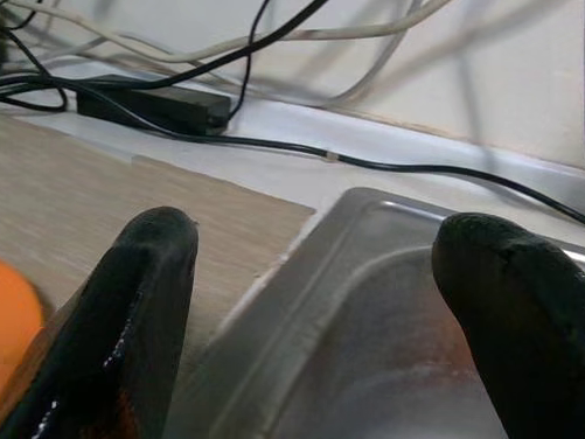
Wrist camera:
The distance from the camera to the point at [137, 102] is 16 in.
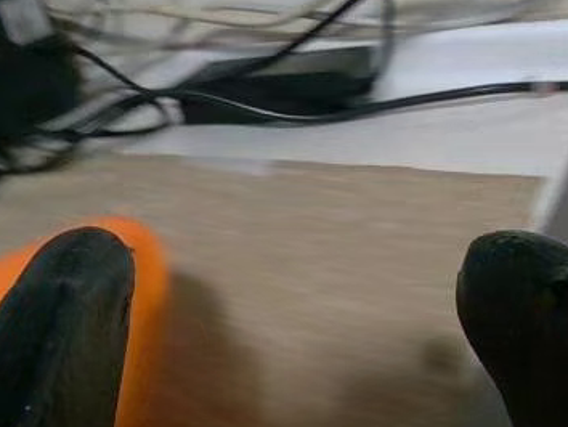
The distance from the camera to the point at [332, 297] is 9 in.
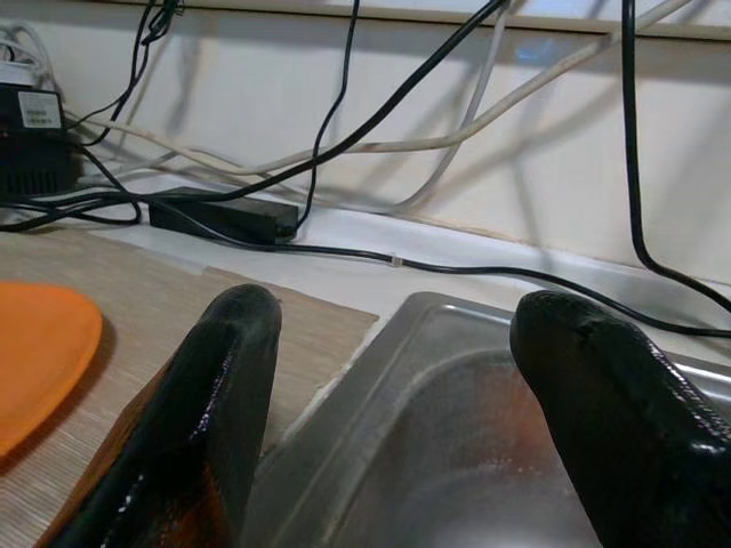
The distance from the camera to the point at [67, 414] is 7 in.
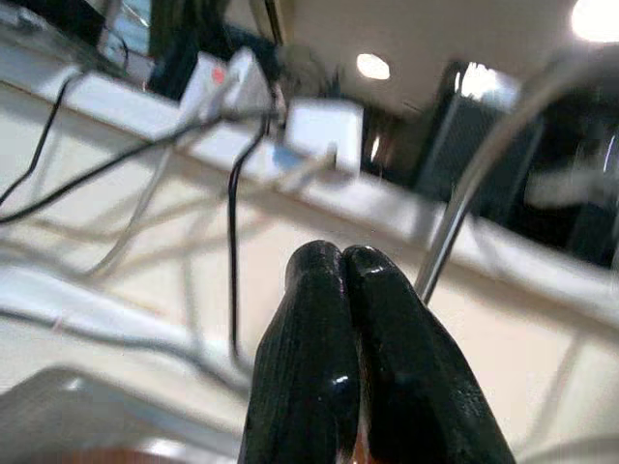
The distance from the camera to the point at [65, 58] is 14 in.
